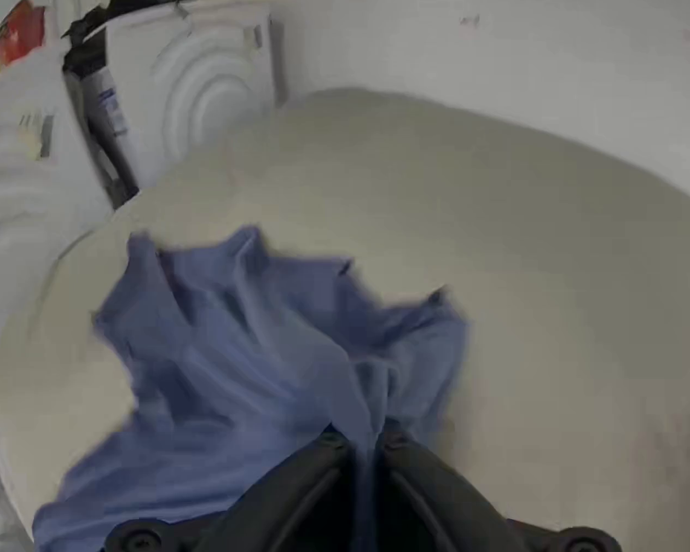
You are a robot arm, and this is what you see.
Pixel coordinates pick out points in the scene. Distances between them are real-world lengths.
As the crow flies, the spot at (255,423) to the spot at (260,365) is 0.05 metres.
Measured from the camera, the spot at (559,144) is 0.66 metres away.
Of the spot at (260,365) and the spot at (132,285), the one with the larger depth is the spot at (132,285).
